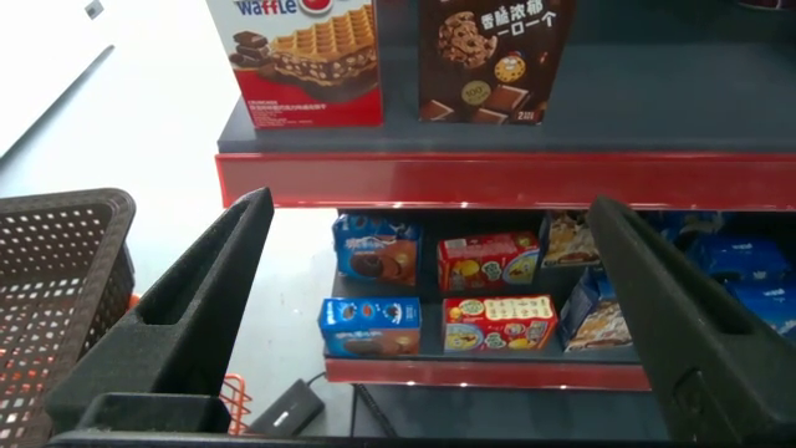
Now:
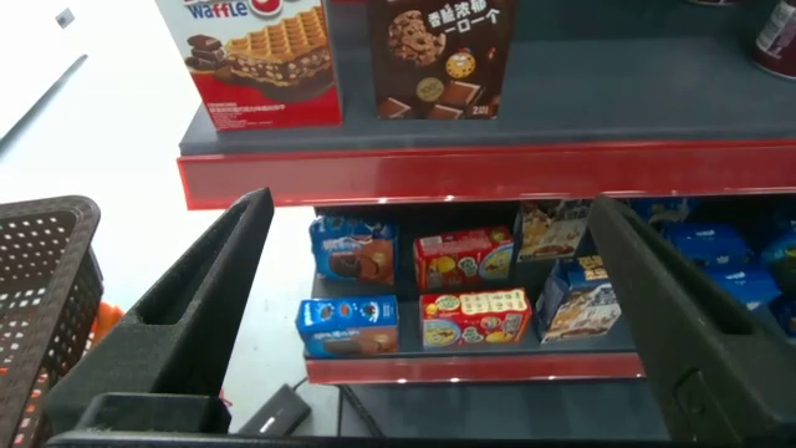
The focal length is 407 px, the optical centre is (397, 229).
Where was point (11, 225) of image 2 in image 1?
[49, 216]
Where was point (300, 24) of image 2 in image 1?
[349, 22]
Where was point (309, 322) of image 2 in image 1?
[331, 321]
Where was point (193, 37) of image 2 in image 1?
[239, 34]
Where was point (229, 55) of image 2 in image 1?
[274, 52]
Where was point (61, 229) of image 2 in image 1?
[97, 221]
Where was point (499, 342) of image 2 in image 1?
[521, 349]
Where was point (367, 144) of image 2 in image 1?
[408, 147]
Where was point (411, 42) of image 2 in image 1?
[460, 44]
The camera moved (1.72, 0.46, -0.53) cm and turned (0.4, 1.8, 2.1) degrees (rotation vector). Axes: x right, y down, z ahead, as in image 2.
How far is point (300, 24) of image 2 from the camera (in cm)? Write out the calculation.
Same point in image 1: (349, 22)
Lens distortion: small
Corrected for the turn = (349, 22) rotated by (-0.4, -1.8, -2.1) degrees = (329, 27)
Shift in x = 329 - 300 = 29 px
Pixels from centre = 329 - 397 = -68 px
Depth = (focal length * move right - pixels from centre * move ahead) / shift = (407 * 1.72 - (-68) * (-0.53)) / 29 = (700.04 - 36.04) / 29 = 664 / 29 = 22.9 cm
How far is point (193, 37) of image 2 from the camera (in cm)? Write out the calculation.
Same point in image 1: (239, 34)
Lens distortion: small
Corrected for the turn = (239, 34) rotated by (-0.4, -1.8, -2.1) degrees = (218, 41)
Shift in x = 218 - 193 = 25 px
Pixels from centre = 218 - 397 = -179 px
Depth = (focal length * move right - pixels from centre * move ahead) / shift = (407 * 1.72 - (-179) * (-0.53)) / 25 = (700.04 - 94.87) / 25 = 605.17 / 25 = 24.2 cm
